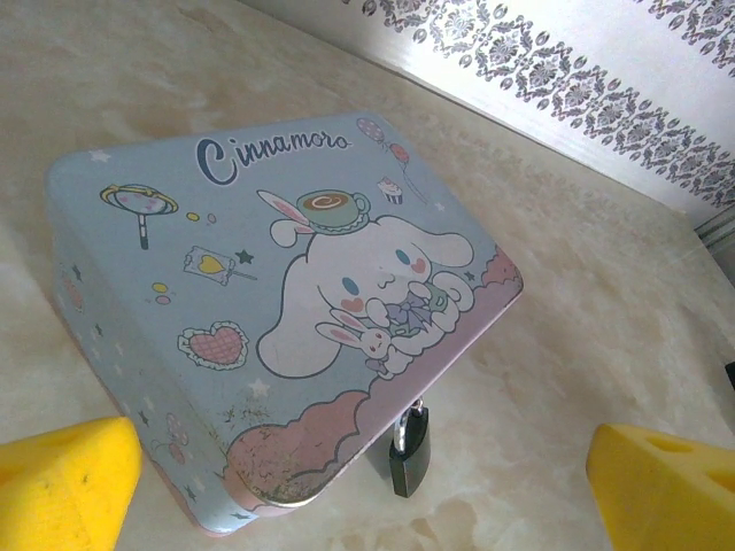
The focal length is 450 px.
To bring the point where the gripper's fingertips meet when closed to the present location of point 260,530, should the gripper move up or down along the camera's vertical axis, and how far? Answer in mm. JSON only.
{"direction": "down", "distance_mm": 65}

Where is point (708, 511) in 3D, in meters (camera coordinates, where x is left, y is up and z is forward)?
(-0.050, -0.033, 0.064)

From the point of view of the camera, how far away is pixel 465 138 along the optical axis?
1.551ft

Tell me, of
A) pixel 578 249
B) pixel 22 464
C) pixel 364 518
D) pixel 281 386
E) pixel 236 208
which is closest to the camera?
pixel 22 464

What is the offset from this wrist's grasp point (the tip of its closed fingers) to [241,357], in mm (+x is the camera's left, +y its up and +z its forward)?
(35, 11, 38)

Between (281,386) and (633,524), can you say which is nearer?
(633,524)

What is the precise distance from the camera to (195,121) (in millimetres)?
290

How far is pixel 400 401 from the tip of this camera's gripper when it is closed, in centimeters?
5.8

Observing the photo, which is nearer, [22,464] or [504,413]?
[22,464]

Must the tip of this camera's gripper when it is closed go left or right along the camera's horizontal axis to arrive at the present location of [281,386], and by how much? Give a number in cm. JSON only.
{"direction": "left", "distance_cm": 2.4}

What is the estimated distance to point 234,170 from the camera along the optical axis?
172mm

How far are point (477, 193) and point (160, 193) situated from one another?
0.32 meters

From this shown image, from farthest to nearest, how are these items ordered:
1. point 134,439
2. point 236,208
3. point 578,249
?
point 578,249 → point 236,208 → point 134,439

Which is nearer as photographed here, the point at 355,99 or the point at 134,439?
the point at 134,439

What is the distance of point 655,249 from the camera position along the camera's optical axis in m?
0.56

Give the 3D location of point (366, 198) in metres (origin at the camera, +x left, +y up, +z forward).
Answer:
(-0.003, 0.036, 0.203)

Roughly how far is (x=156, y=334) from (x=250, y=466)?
0.04 metres

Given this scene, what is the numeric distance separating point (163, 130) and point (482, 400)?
253 mm

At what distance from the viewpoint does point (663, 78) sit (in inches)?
20.51

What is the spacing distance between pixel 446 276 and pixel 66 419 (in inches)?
6.32

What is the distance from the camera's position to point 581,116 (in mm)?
553

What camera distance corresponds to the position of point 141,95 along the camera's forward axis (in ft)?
0.91

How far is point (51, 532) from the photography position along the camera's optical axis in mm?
70

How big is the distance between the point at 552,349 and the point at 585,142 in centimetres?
36.9

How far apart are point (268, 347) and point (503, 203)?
0.35 meters

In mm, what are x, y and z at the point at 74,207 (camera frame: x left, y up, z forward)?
(84, 21, 132)

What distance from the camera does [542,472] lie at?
0.870 feet
